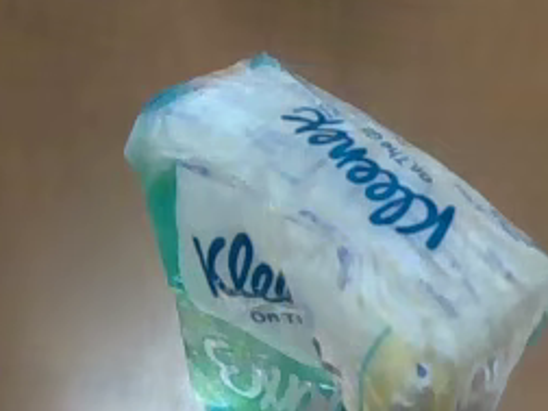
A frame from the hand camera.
The point at x=20, y=401 is more remote from the camera than the point at x=11, y=96 by 4.6 cm.
In the comparison between the point at x=212, y=344 and the point at x=449, y=296, the closer to the camera is the point at x=449, y=296.
Comparing how far the point at x=5, y=92 and the point at x=540, y=79 are from the camera, the farther is the point at x=5, y=92.
A straight line from the point at x=540, y=79 to the point at x=449, y=296 would be 13.3 cm long.
As the crow flies, the point at x=212, y=344 to the point at x=11, y=96 is 22.3 cm.
The point at x=51, y=383 is at a depth of 33.6 cm.
The straight-line distance between the point at x=51, y=383 and the point at x=20, y=401 is 2.5 cm.
